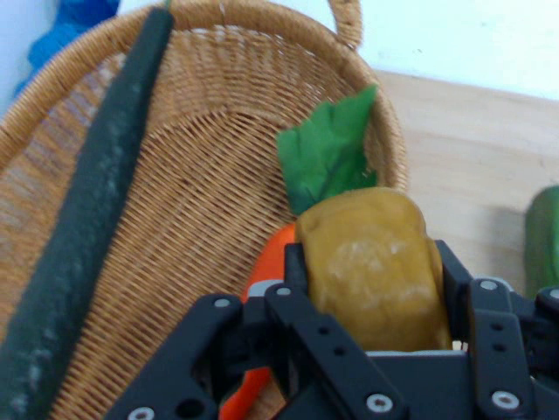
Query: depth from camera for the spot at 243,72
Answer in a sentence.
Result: The spot at 243,72 lies at roughly 39.8 cm from the camera.
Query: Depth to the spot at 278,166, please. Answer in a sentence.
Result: The camera sees the spot at 278,166 at a depth of 38.9 cm.
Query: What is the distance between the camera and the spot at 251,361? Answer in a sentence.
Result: The spot at 251,361 appears at a camera distance of 14.3 cm.
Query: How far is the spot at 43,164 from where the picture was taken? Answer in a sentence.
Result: Looking through the camera, the spot at 43,164 is about 38.2 cm away.
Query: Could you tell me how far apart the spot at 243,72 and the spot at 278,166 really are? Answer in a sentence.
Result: Between the spot at 243,72 and the spot at 278,166, the distance is 7.7 cm.
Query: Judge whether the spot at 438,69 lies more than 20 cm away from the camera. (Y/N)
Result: Y
